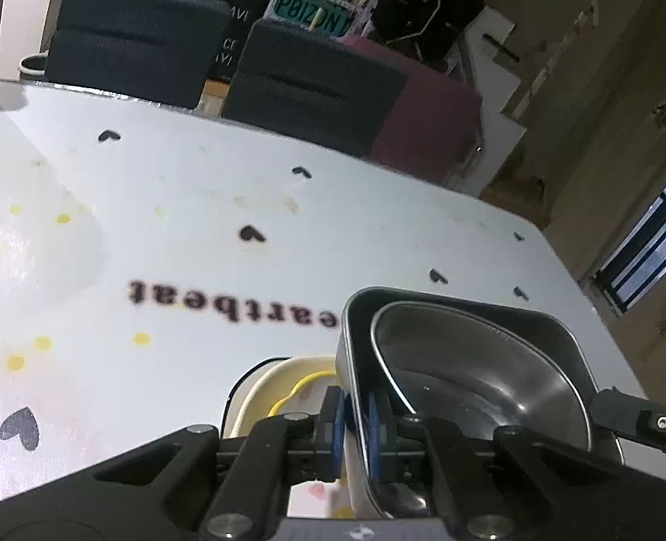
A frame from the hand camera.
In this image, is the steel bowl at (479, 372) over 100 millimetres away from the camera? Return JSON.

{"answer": true}

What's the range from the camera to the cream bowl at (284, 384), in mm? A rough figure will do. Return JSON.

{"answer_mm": 248}

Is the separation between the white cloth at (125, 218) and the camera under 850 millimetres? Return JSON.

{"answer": true}

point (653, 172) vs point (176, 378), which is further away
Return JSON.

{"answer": "point (653, 172)"}

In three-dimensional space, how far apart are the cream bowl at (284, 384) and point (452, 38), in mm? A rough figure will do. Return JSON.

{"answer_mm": 1990}

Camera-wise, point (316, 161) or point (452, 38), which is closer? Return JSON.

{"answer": "point (316, 161)"}

